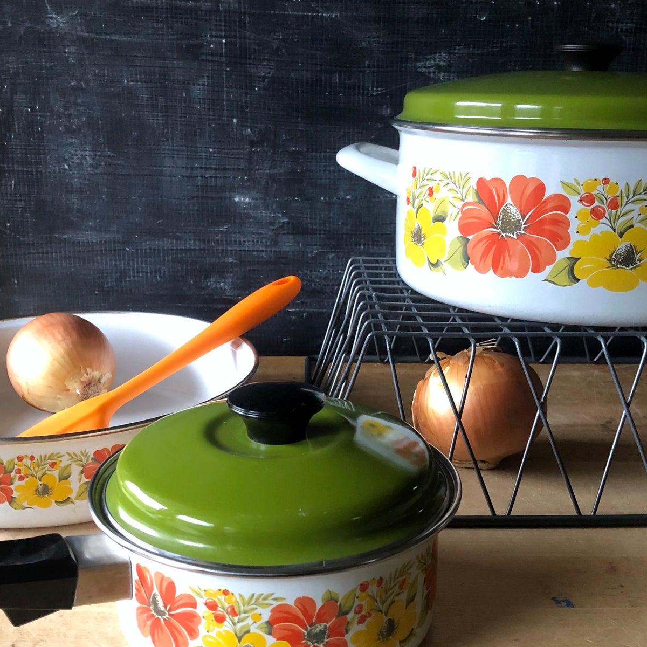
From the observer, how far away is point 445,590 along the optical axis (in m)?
0.44

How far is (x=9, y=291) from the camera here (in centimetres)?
82

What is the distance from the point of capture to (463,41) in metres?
0.76

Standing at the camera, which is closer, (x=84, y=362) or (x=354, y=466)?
(x=354, y=466)

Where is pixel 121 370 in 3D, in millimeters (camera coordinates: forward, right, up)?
(723, -188, -44)

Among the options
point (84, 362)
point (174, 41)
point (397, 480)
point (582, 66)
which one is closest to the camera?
point (397, 480)

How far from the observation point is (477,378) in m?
0.57

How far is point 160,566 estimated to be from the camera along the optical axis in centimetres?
33

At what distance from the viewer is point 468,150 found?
477 millimetres

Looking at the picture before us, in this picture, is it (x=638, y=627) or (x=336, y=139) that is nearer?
(x=638, y=627)

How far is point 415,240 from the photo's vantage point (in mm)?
529

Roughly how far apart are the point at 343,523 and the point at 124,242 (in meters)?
0.56

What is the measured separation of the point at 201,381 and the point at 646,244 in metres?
0.40

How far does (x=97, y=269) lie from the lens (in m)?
0.82

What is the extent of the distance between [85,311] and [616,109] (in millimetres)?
571

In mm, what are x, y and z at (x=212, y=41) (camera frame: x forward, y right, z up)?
(758, -108, 273)

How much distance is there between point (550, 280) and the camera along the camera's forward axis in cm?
47

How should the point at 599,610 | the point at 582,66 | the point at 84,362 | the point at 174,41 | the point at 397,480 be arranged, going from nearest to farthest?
the point at 397,480
the point at 599,610
the point at 582,66
the point at 84,362
the point at 174,41

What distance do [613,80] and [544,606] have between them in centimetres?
31

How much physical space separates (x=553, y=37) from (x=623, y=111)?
358 millimetres

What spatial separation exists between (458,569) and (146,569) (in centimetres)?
20

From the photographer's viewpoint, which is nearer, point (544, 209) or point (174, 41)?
point (544, 209)

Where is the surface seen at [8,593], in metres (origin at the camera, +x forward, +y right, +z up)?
(0.32, -0.13, -0.11)
